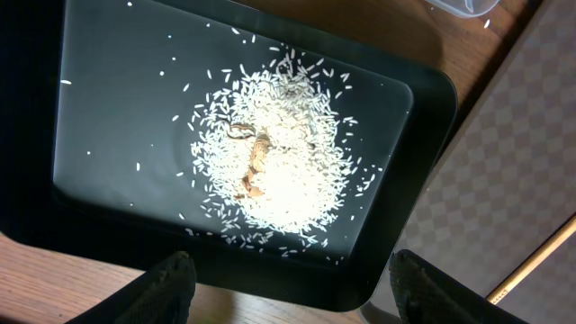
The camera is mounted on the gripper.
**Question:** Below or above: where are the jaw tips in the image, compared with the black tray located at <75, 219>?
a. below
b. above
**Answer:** a. below

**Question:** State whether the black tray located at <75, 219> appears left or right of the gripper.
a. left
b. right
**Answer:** a. left

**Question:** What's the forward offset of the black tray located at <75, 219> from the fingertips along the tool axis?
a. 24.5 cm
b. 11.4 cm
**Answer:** b. 11.4 cm

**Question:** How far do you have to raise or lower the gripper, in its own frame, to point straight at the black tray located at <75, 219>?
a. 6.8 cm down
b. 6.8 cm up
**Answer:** a. 6.8 cm down

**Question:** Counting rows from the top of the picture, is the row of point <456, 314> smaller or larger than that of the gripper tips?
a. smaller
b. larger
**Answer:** b. larger

